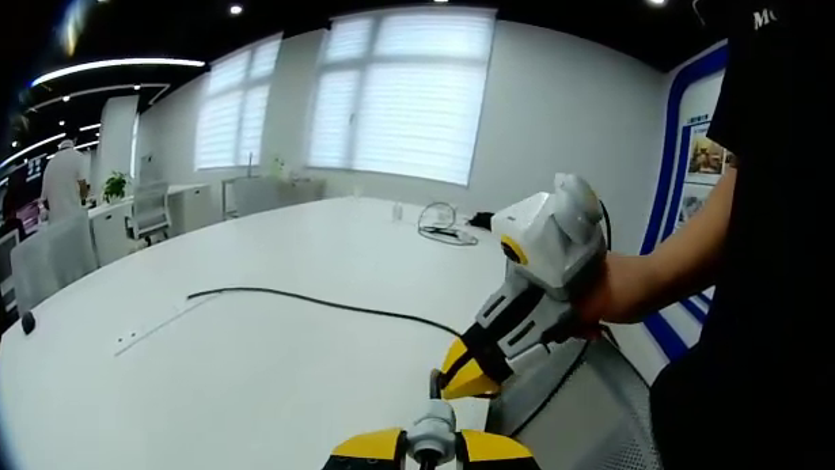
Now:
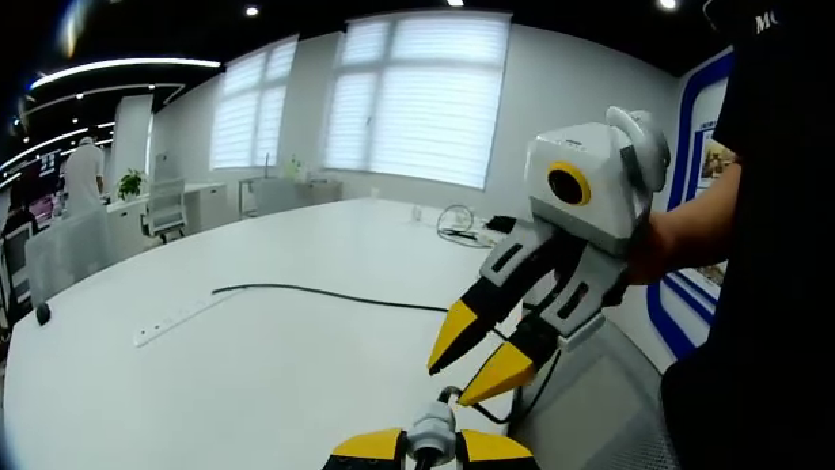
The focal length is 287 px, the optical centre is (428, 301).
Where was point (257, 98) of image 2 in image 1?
[241, 97]
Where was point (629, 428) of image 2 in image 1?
[613, 437]
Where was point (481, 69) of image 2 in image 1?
[465, 65]
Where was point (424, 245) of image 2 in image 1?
[405, 244]
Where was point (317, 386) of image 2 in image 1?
[293, 394]
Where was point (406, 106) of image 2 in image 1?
[390, 103]
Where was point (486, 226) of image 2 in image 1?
[469, 223]
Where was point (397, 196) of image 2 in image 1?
[380, 194]
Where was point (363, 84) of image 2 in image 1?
[346, 82]
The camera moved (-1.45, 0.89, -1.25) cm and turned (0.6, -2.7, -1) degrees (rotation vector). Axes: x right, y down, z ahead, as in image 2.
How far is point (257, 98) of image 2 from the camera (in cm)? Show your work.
Match in image 1: (241, 97)
Lens distortion: too large to triangulate
Depth ≈ 265.7 cm
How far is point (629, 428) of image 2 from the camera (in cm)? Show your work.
Match in image 1: (613, 437)
Lens distortion: too large to triangulate
Depth ≈ 20.6 cm
